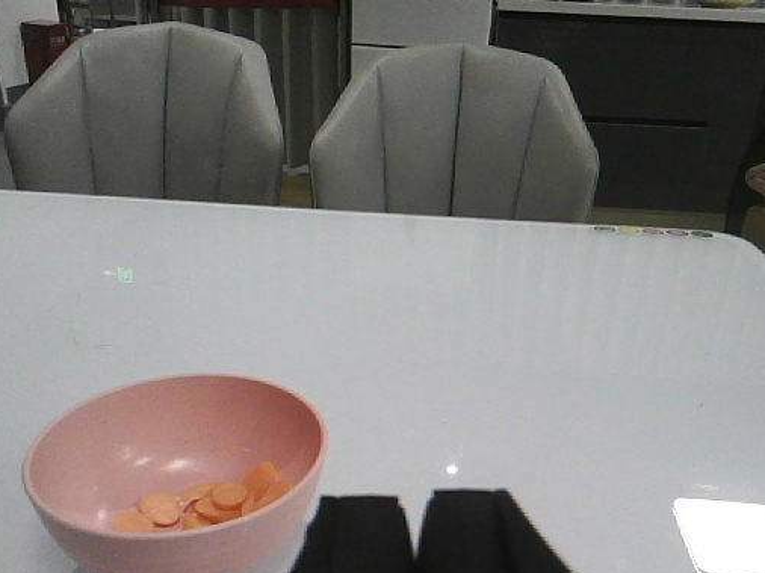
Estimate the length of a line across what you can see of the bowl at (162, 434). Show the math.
Real size ≈ 12.2 cm
Opposite edges: (24, 483), (316, 483)
Apparent size = 316 - 24 = 292 px
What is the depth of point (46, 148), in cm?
130.7
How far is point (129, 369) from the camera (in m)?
0.532
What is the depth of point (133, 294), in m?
0.656
